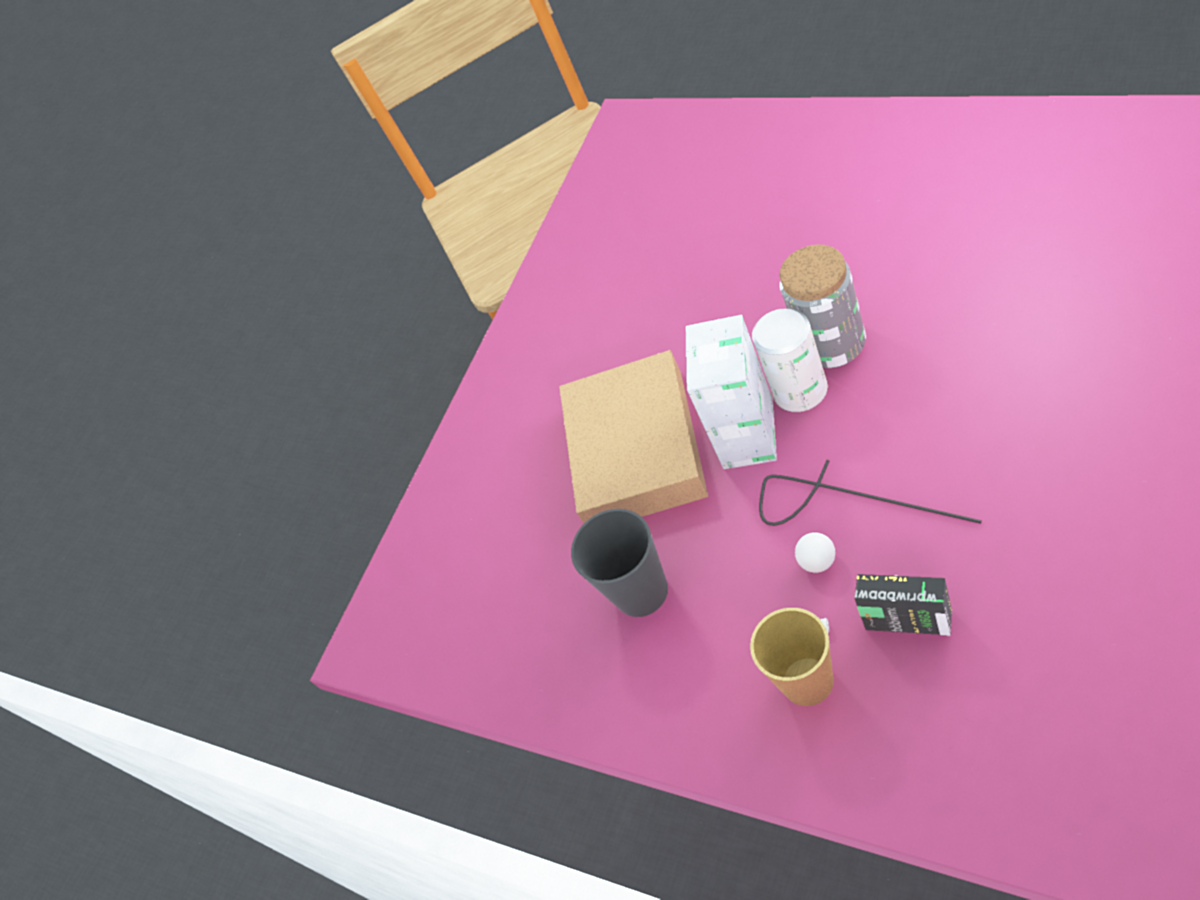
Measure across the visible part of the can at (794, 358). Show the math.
True size ≈ 6.4 cm
Edges: (763, 369), (817, 351)
Size in the image = √((817 - 763)² + (369 - 351)²) = 57 px
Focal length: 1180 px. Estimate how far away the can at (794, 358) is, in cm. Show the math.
Distance = focal length · true size / size in the image = 1180 · 6.4 / 57 = 132.5 cm
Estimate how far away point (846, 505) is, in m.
1.32
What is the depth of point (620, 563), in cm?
135.0
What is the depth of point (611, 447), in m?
1.42
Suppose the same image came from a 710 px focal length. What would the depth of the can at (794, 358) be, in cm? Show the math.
Distance = focal length · true size / size in the image = 710 · 6.4 / 57 = 79.7 cm
